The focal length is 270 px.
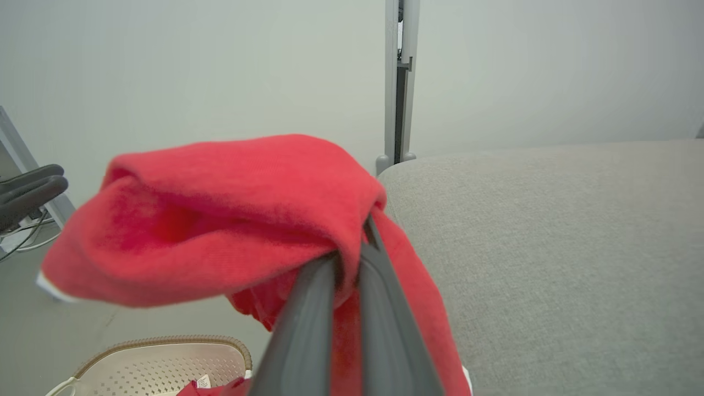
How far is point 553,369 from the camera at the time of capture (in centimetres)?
18.7

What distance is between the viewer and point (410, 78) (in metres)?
0.683

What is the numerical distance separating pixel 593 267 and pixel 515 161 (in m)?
0.240

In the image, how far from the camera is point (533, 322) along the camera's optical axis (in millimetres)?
215

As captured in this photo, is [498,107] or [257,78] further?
[498,107]

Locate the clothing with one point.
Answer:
(220,220)

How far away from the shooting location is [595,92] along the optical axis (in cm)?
73.9

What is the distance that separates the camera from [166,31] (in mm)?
568

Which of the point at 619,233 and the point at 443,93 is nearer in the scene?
the point at 619,233

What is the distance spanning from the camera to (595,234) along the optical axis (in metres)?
0.280

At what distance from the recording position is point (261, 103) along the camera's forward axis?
67.3cm

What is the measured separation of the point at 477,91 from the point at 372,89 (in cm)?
28.6

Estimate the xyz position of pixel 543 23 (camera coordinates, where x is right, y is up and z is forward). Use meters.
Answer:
(0.475, 0.422, 0.633)

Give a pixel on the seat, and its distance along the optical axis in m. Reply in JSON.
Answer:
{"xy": [550, 220], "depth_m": 0.307}

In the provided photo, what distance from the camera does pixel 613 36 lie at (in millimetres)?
657

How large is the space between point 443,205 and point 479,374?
207 millimetres

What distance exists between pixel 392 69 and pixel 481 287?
581 mm

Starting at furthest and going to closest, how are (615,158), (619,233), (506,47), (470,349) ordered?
(506,47)
(615,158)
(619,233)
(470,349)

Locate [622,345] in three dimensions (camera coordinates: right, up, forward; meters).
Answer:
(0.207, -0.114, 0.190)
